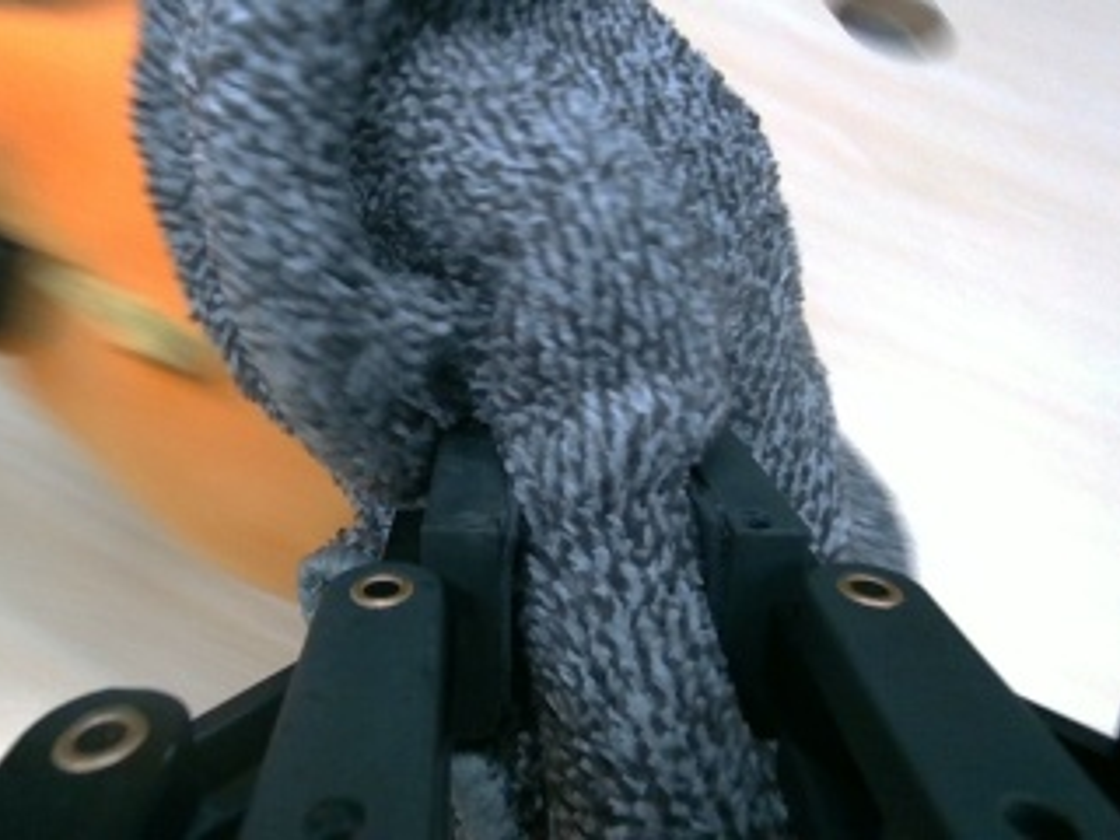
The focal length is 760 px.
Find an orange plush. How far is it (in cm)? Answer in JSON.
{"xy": [5, 71], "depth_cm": 10.0}
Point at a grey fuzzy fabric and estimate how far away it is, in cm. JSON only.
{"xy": [467, 180], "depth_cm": 7.8}
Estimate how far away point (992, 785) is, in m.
0.05
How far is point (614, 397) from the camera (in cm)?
7.8
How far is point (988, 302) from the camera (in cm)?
23.2
